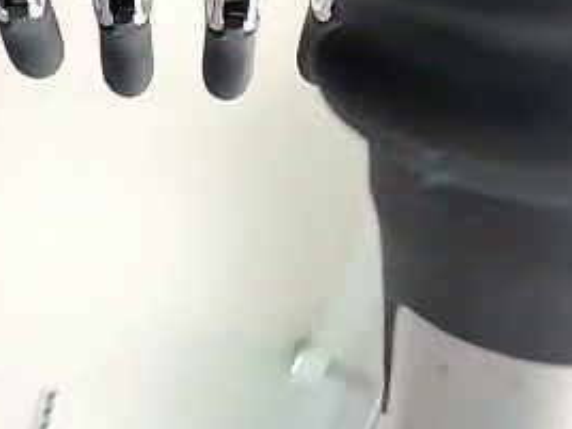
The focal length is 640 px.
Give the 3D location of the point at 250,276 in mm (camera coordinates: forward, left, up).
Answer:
(2518, 140, -244)

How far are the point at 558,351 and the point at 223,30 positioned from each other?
11.8 cm

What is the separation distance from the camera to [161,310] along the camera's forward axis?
7.968 feet

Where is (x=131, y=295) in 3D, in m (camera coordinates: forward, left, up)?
(2.380, 0.587, -0.309)

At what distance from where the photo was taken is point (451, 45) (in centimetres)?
6.5

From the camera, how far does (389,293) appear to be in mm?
89

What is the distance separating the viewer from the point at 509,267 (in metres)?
0.074

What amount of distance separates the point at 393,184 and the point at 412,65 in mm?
17

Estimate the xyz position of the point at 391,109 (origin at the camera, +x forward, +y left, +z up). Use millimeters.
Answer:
(69, -11, 11)

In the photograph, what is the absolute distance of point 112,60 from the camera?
180 mm

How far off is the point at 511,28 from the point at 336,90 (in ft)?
0.070

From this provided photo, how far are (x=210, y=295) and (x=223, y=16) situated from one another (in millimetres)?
2366

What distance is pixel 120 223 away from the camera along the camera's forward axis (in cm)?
231.6

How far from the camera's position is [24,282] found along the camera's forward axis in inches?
88.42

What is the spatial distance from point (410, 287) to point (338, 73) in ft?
0.093

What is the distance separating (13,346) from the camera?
7.463 feet

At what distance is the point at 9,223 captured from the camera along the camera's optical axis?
219.1cm
